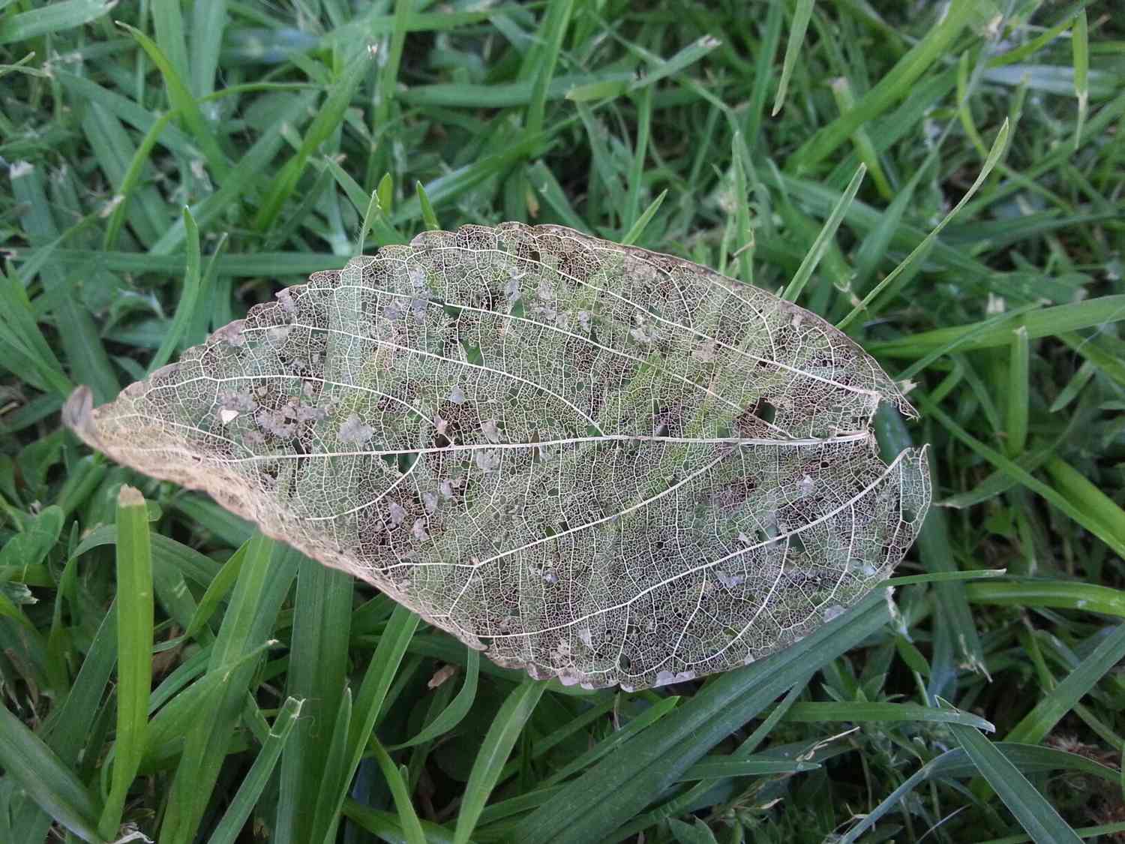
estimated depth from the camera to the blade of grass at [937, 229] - 0.130 m.
